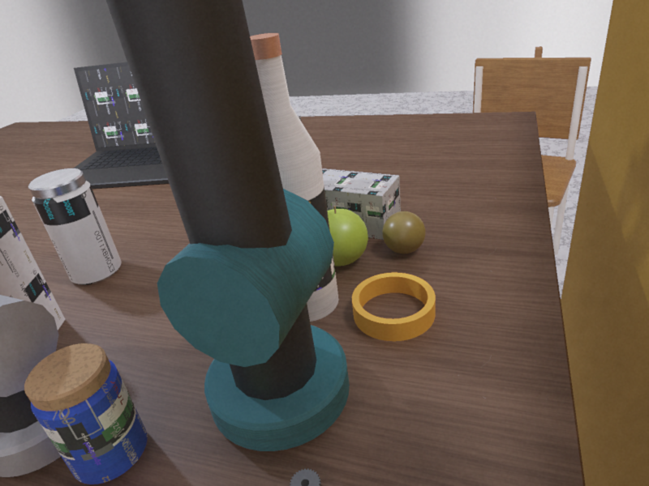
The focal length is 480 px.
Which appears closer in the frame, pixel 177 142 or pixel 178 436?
pixel 177 142

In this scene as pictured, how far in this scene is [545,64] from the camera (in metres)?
1.821

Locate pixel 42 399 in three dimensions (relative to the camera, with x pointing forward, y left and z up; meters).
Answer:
(0.348, 0.205, -0.114)

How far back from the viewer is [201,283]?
335 mm

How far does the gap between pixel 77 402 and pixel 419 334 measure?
0.324 meters

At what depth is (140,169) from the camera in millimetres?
1018

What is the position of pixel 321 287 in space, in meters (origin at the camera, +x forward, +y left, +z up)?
(0.532, 0.003, -0.049)

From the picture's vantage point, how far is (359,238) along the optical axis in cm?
60.5

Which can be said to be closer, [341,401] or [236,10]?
[236,10]

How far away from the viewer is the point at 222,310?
1.125 ft

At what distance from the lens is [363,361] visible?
48.6cm

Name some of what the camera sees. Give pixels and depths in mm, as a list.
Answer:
- jar (75, 225): 623 mm
- ball (403, 232): 610 mm

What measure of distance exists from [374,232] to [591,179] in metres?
0.611

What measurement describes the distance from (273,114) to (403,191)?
0.406 meters

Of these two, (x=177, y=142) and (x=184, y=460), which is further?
(x=184, y=460)

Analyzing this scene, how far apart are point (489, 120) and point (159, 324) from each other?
0.833 metres

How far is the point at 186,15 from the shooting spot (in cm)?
26.2

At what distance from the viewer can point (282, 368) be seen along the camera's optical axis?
39.8 cm
